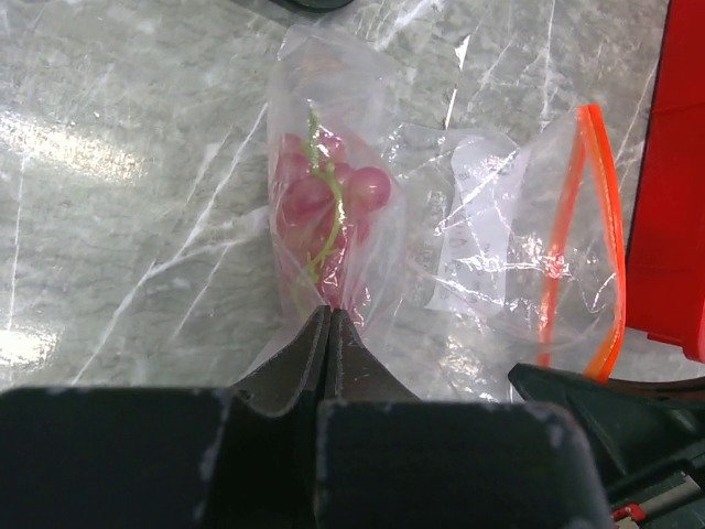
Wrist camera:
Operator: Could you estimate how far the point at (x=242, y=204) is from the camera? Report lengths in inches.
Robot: The distance between the lens and the point at (x=242, y=204) is 9.6 inches.
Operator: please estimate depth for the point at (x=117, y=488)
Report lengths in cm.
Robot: Measured from the camera, the point at (x=117, y=488) is 2.9 centimetres away.
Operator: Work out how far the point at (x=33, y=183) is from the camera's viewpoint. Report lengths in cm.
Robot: The point at (x=33, y=183) lies at roughly 19.8 centimetres from the camera.
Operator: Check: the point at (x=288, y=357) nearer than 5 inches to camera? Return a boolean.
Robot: true
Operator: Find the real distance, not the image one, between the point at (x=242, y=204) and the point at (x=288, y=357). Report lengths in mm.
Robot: The estimated distance from the point at (x=288, y=357) to the point at (x=242, y=204) is 163 millimetres.
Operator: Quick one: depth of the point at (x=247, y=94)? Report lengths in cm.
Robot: The range from the camera to the point at (x=247, y=94) is 23.8 centimetres.
